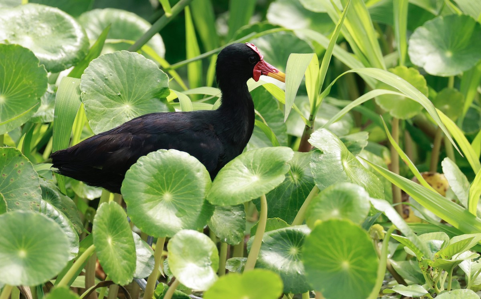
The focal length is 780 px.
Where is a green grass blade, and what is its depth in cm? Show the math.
Location: (65, 116)
Endpoints: (60, 190), (70, 77)
Size in pixels = √((70 − 60)² + (190 − 77)²) = 113 px
Actual size ≈ 8.0 cm
Distance from the camera = focal length × actual size ÷ size in pixels = 780 × 8.0 ÷ 113 = 55.2 cm
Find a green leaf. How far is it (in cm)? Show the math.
Location: (167, 193)
Endpoints: (125, 176), (212, 210)
Size in pixels = √((212 − 125)² + (210 − 176)²) = 93 px
Actual size ≈ 5.6 cm
Distance from the camera = focal length × actual size ÷ size in pixels = 780 × 5.6 ÷ 93 = 47.0 cm
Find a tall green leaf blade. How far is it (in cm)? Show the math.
Location: (192, 52)
Endpoints: (187, 6), (195, 87)
Size in pixels = √((195 − 187)² + (87 − 6)²) = 81 px
Actual size ≈ 7.7 cm
Distance from the camera = focal length × actual size ÷ size in pixels = 780 × 7.7 ÷ 81 = 74.1 cm
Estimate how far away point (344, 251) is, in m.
0.420
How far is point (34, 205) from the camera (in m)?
0.482
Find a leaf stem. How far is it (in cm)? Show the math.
Location: (395, 166)
Endpoints: (393, 117), (399, 214)
Size in pixels = √((399 − 393)² + (214 − 117)²) = 97 px
Actual size ≈ 8.1 cm
Distance from the camera = focal length × actual size ÷ size in pixels = 780 × 8.1 ÷ 97 = 65.1 cm
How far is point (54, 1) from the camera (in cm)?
74.3
